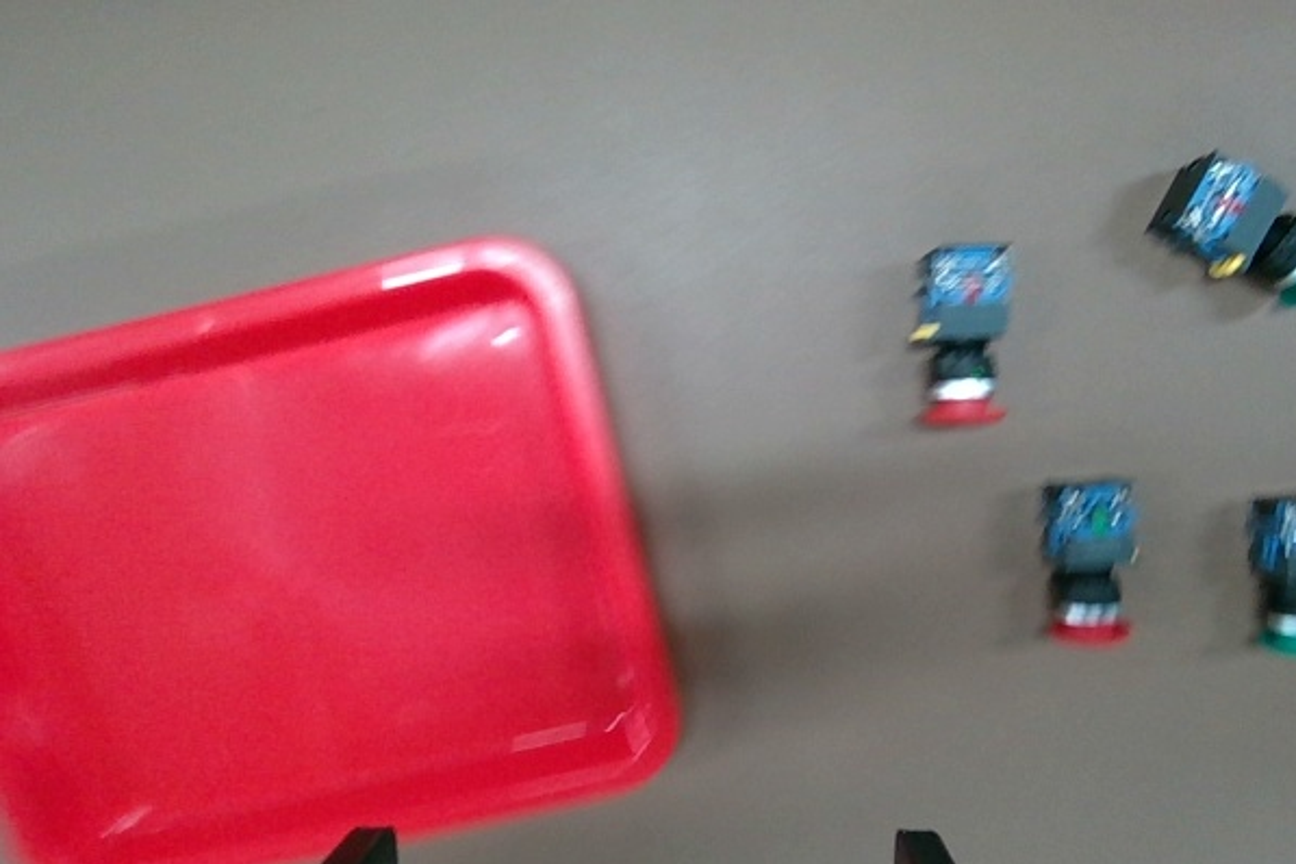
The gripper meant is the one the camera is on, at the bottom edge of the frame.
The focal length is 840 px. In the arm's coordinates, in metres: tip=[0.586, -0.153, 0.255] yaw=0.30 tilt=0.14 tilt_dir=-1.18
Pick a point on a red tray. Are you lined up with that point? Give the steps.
Red tray: at (326, 591)
Spot straight below the gripper: (672, 539)
Offset right in the picture ~ -0.170 m
Offset up in the picture ~ -0.021 m
Picture right, in the arm's axes = (cos(yaw), sin(yaw)) = (cos(0.30), sin(0.30)) = (0.955, 0.296)
Picture up, in the arm's axes = (-sin(yaw), cos(yaw)) = (-0.296, 0.955)
Move = offset right * picture right + offset up * picture up = -0.170 * (0.955, 0.296) + (-0.021) * (-0.296, 0.955) = (-0.156, -0.070) m
Target = tip + move = (0.586, -0.153) + (-0.156, -0.070) = (0.430, -0.223) m
Distance to move = sqrt((-0.156)**2 + (-0.070)**2) = 0.171 m
Lined up (within 0.02 m)? 0.171 >= 0.02, so no
